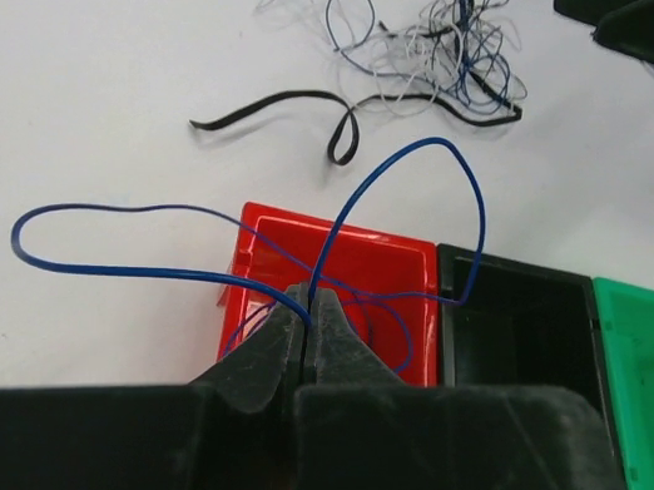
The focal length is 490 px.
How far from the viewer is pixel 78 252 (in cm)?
31.0

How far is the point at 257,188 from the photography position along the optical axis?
1.208 ft

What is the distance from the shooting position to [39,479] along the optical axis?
3.0cm

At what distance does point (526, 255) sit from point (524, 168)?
0.093m

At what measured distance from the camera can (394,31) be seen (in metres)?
0.482

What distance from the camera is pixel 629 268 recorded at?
45.8 cm

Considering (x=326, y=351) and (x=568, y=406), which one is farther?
(x=326, y=351)

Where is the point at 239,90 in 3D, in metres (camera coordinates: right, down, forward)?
(-0.071, -0.125, 0.397)

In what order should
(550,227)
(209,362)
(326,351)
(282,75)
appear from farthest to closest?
(550,227), (282,75), (209,362), (326,351)

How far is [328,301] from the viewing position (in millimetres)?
125

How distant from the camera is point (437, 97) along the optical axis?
0.461 meters

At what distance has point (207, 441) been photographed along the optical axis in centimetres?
4.0

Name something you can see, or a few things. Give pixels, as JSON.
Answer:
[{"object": "thin blue wire", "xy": [117, 268]}]

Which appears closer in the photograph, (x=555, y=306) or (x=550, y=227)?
(x=555, y=306)

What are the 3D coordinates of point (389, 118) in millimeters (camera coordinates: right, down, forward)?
(56, -113, 438)

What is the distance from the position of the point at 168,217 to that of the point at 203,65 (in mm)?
139

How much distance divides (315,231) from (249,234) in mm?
39

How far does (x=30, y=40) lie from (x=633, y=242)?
551 millimetres
